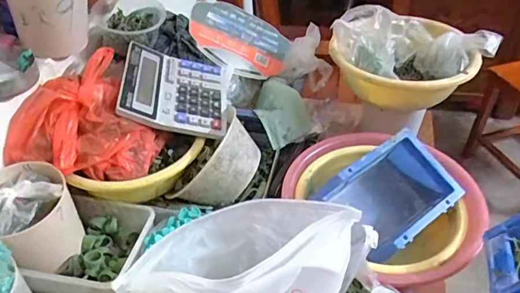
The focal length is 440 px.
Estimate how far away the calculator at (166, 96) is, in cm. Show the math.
Opposite edges: (121, 78), (226, 109)
Physical size ≈ 17.0 cm
Apparent size = sqrt((226 - 121)^2 + (109 - 78)^2) = 109 px
Depth = focal length * physical size / apparent size = 440 * 17.0 / 109 = 68.6 cm
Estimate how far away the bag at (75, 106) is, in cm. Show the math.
Opposite edges: (7, 134), (168, 134)
Physical size ≈ 23.5 cm
Apparent size = 168 - 7 = 161 px
Depth = focal length * physical size / apparent size = 440 * 23.5 / 161 = 64.2 cm
